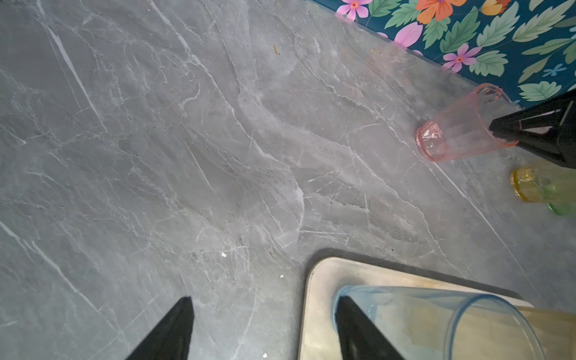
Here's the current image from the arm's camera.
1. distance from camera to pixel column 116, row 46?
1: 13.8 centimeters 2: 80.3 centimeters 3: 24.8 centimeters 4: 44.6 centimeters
3
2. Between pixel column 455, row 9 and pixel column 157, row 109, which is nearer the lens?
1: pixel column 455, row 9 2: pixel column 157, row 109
2
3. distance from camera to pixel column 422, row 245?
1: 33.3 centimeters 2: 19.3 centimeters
1
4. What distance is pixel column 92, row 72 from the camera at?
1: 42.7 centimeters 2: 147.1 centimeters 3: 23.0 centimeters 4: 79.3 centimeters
3
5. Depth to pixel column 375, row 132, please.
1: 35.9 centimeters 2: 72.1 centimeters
1
